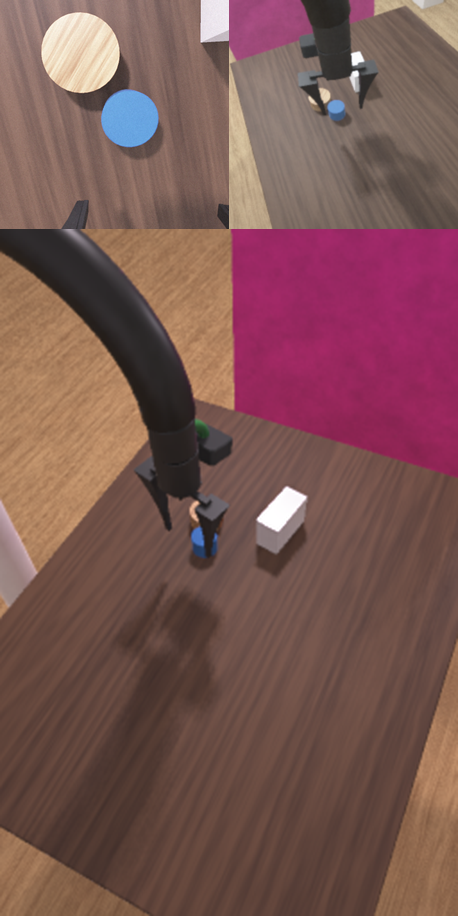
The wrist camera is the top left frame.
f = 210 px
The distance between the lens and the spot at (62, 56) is 132 mm.
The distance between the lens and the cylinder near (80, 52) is 132 mm.
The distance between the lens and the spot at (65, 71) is 134 mm.
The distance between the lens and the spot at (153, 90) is 160 mm.
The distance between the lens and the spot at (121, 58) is 156 mm.
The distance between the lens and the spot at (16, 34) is 153 mm.
